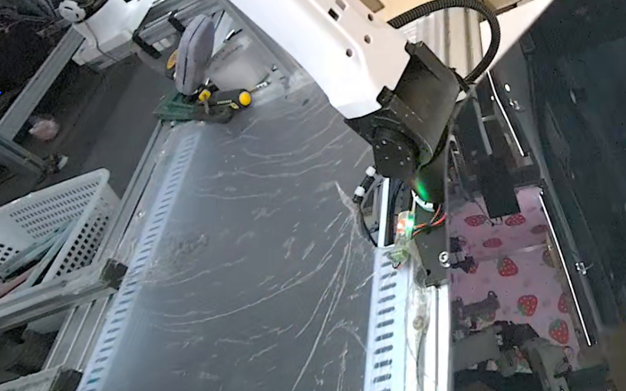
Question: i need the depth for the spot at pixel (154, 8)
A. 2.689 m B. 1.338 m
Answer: B. 1.338 m

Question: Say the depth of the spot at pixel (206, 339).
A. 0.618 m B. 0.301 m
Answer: A. 0.618 m

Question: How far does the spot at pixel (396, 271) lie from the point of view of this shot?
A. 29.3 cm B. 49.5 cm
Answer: B. 49.5 cm

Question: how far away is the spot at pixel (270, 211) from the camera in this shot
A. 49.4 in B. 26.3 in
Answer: B. 26.3 in

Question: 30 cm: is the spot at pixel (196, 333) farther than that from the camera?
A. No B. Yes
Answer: B. Yes

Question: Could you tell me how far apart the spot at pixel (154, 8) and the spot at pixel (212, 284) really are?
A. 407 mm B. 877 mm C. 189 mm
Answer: B. 877 mm

